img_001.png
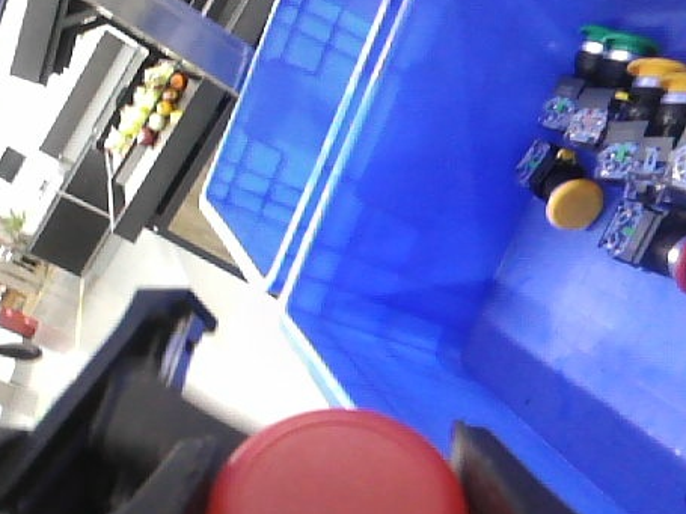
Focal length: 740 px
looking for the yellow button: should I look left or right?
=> Right
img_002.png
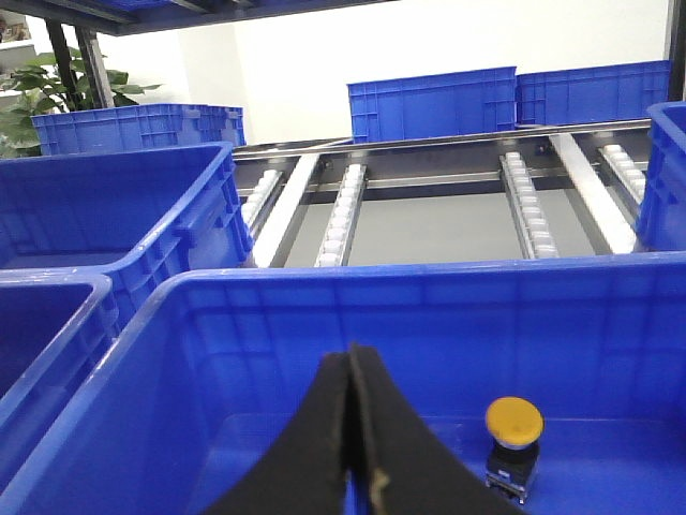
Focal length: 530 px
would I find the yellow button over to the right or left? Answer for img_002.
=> Right
